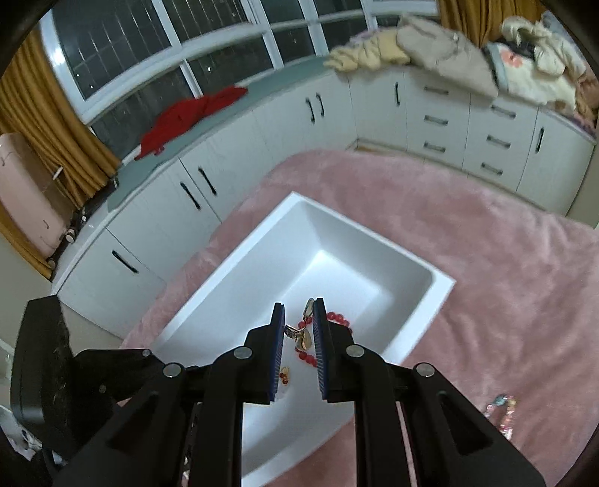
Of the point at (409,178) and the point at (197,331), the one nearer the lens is the point at (197,331).
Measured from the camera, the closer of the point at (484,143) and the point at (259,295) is the point at (259,295).
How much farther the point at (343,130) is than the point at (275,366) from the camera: 117 cm.
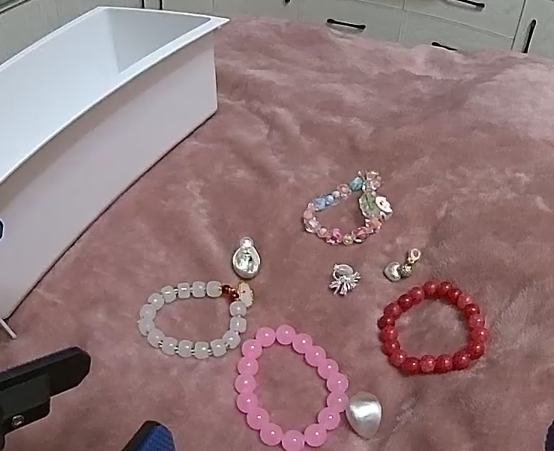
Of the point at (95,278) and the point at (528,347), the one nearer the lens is the point at (528,347).
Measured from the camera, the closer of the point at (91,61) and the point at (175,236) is the point at (175,236).
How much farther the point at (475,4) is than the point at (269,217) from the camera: 84 cm.
